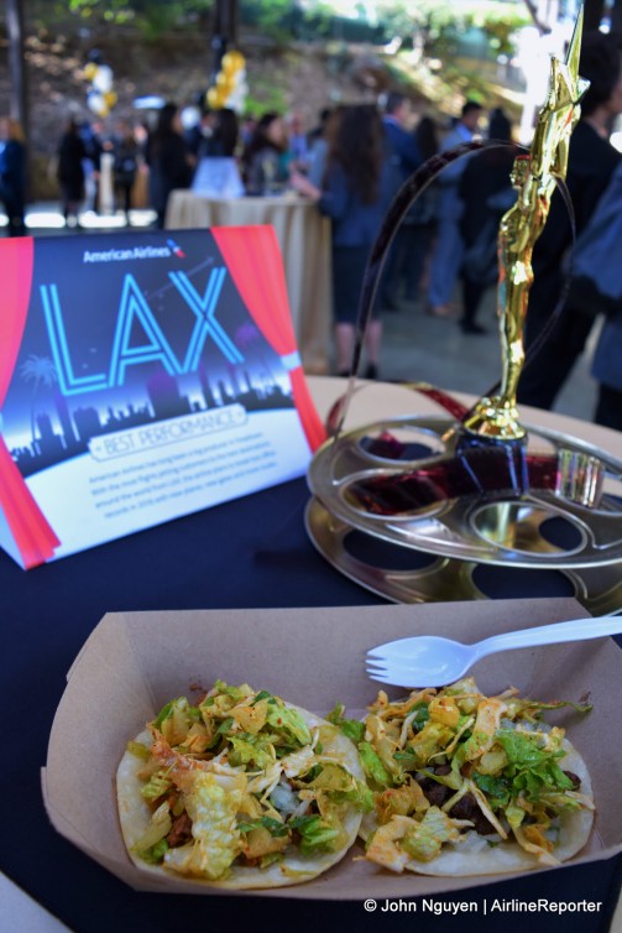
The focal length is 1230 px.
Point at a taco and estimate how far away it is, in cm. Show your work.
Location: (240, 792)
Endpoints: (116, 787), (371, 795)
Size in the image = √((371 − 116)² + (795 − 787)²) = 255 px
True size ≈ 11.2 cm
Depth = focal length × true size / size in the image = 1230 × 11.2 / 255 = 54.0 cm
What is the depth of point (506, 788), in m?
0.55
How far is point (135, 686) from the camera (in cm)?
56.8
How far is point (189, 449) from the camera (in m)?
0.67
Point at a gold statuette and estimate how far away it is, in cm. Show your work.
Location: (528, 233)
Endpoints: (491, 437), (580, 14)
Size in the image = √((580 − 491)² + (437 − 14)²) = 432 px
True size ≈ 22.1 cm
Depth = focal length × true size / size in the image = 1230 × 22.1 / 432 = 62.9 cm
